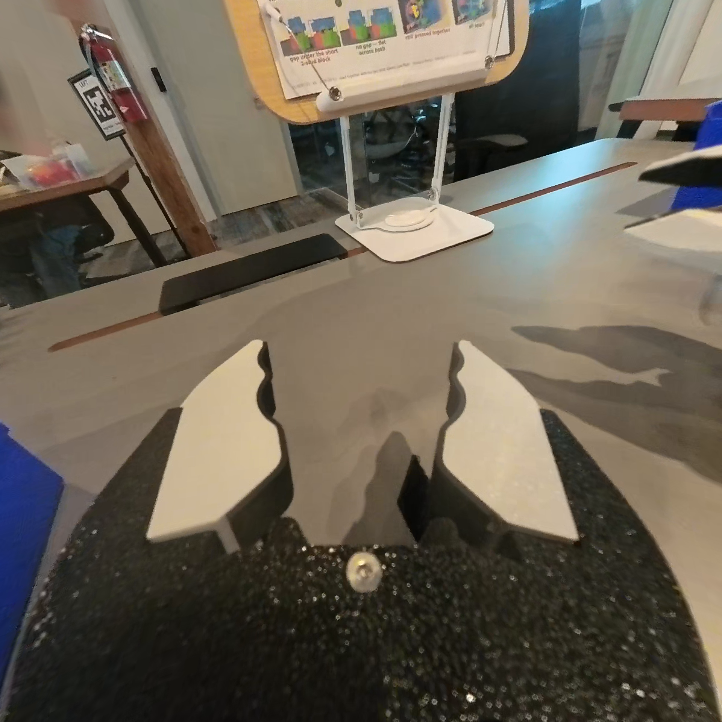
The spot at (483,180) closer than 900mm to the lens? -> Yes.
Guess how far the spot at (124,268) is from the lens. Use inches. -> 100in.
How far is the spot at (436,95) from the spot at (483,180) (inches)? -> 10in.
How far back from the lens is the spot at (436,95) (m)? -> 0.36m.
